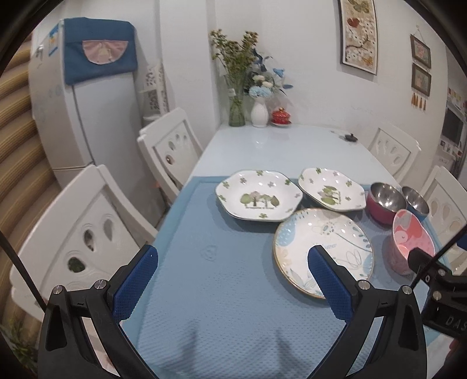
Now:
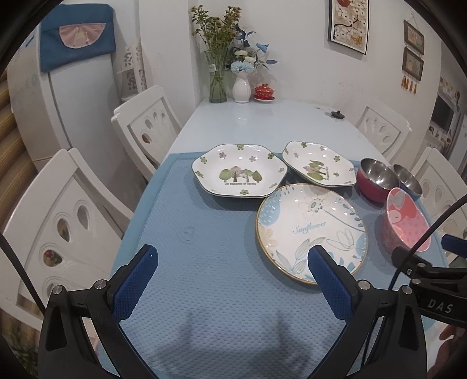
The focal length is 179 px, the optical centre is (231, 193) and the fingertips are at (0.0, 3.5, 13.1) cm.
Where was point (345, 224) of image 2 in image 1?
[354, 245]
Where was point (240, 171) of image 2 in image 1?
[259, 196]
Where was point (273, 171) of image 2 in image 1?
[290, 196]
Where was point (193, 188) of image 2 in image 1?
[215, 211]
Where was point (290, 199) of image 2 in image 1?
[304, 222]
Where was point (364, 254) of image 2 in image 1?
[370, 272]
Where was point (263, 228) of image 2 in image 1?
[279, 249]
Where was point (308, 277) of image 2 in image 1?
[318, 292]
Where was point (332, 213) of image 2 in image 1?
[342, 235]
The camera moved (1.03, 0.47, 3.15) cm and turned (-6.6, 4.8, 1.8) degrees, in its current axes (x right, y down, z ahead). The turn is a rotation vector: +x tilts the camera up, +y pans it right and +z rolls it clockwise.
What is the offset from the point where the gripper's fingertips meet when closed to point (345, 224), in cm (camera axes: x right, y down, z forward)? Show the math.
In image 1: (354, 245)
Lens distortion: too large to triangulate
Estimated depth ≈ 26.8 cm
Right of the camera ≈ 20.2 cm
Down from the camera ≈ 5.6 cm
Offset = (right, down, depth) - fingertips = (20.2, 5.6, 26.8) - (0.0, 3.5, 13.1) = (20.2, 2.1, 13.7) cm
Is that point where the fingertips would close? no
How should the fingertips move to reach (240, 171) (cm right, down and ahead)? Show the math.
In image 1: (259, 196)
Lens distortion: small
Without the rotation = (259, 196) rotated by (6.6, -4.8, -1.8) degrees = (244, 175)
Shift in x = 244 - 240 = 4 px, too small to triangulate
Estimated depth ≈ 37.7 cm
Right of the camera ≈ 1.8 cm
Down from the camera ≈ -4.8 cm
Offset = (right, down, depth) - fingertips = (1.8, -4.8, 37.7) - (0.0, 3.5, 13.1) = (1.8, -8.3, 24.6) cm
Is that point where the fingertips would close? no
